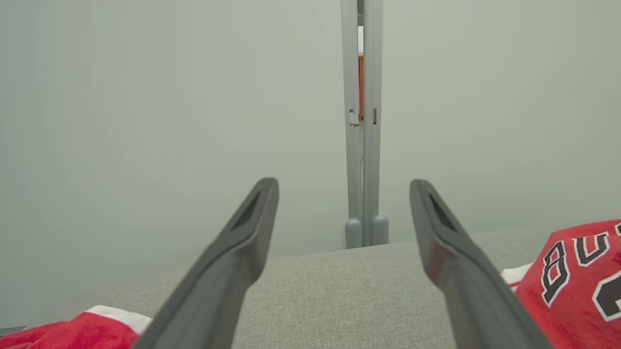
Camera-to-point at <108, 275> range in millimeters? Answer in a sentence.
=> The photo places the point at <108, 275> at a depth of 722 mm.
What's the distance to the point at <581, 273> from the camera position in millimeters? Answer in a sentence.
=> The camera is separated from the point at <581, 273> by 216 mm.
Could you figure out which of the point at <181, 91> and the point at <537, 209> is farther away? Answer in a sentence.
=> Seen from the camera, of the point at <181, 91> and the point at <537, 209> the further one is the point at <537, 209>.
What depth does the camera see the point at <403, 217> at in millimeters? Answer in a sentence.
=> The depth of the point at <403, 217> is 757 mm.
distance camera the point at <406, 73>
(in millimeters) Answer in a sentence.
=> Measured from the camera, the point at <406, 73> is 636 mm away.
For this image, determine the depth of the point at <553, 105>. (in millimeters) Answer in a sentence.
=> From the look of it, the point at <553, 105> is 692 mm from the camera.
